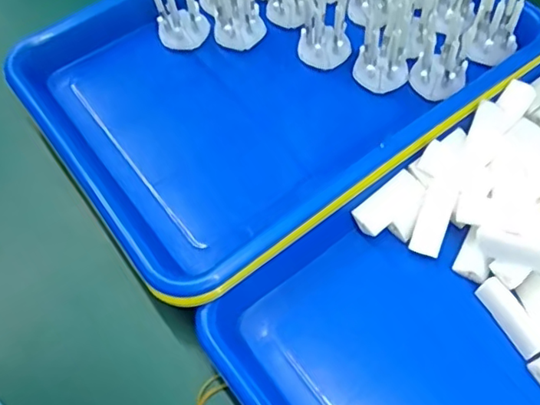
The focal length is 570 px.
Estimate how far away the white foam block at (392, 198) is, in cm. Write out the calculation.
Edge pixels: (361, 231), (420, 182)
Physical size ≈ 4.8 cm
Size in the image = √((420 − 361)² + (231 − 182)²) = 77 px
Distance = focal length × physical size / size in the image = 570 × 4.8 / 77 = 35.5 cm
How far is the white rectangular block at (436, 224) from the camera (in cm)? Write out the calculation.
Edge pixels: (445, 183), (421, 255)
Physical size ≈ 4.6 cm
Size in the image = √((445 − 421)² + (255 − 183)²) = 76 px
Distance = focal length × physical size / size in the image = 570 × 4.6 / 76 = 34.5 cm
